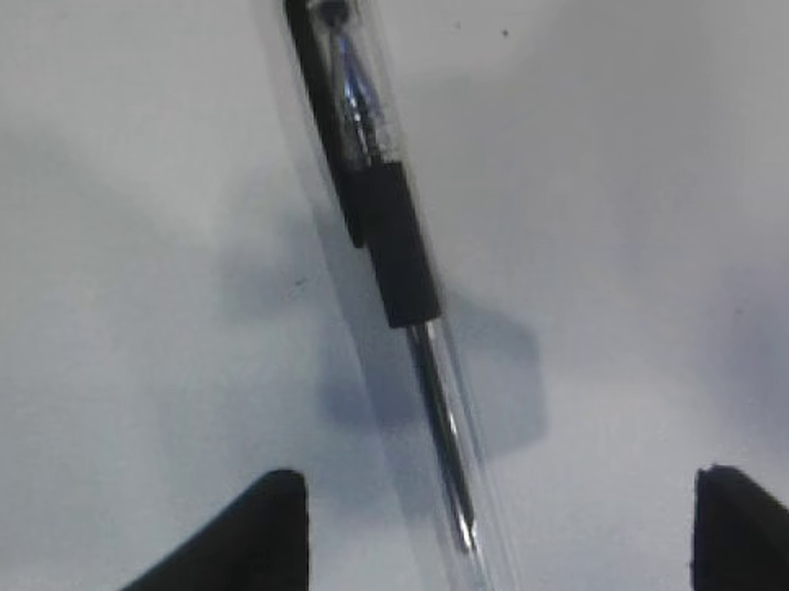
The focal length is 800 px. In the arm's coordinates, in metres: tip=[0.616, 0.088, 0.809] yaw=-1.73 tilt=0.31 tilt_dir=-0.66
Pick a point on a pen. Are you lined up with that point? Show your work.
Pen: at (405, 324)
Spot straight below the gripper: (472, 456)
Error right in the image ≈ -0.012 m
Error up in the image ≈ 0.026 m
Image right, in the arm's axes = (cos(yaw), sin(yaw)) = (cos(-1.73), sin(-1.73)) = (-0.159, -0.987)
Image up, in the arm's axes = (-sin(yaw), cos(yaw)) = (0.987, -0.159)
Move = error right · image right + error up · image up = -0.012 · (-0.159, -0.987) + 0.026 · (0.987, -0.159) = (0.028, 0.008) m
Target = tip + move = (0.616, 0.088) + (0.028, 0.008) = (0.644, 0.096) m
Length of the move = √(0.028² + 0.008²) = 0.029 m
Lined up (within 0.02 m)? 0.029 ≥ 0.02, so no
